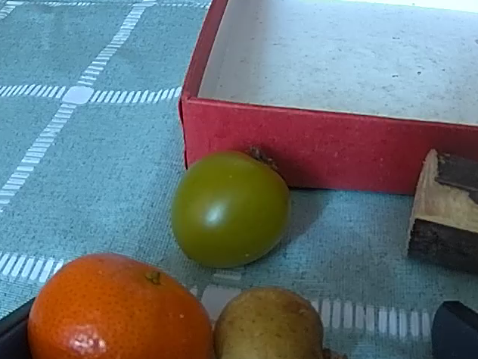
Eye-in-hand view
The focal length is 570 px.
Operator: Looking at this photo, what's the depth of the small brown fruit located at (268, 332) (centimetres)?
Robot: Its depth is about 12.4 centimetres.
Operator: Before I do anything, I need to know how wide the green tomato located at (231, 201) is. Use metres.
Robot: I'd say 0.033 metres.
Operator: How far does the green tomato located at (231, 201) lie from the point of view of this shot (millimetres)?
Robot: 155 millimetres or so.
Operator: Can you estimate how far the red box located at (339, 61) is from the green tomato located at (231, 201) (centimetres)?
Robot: It comes to 13.7 centimetres.
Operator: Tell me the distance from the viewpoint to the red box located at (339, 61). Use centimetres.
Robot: Around 26.8 centimetres.
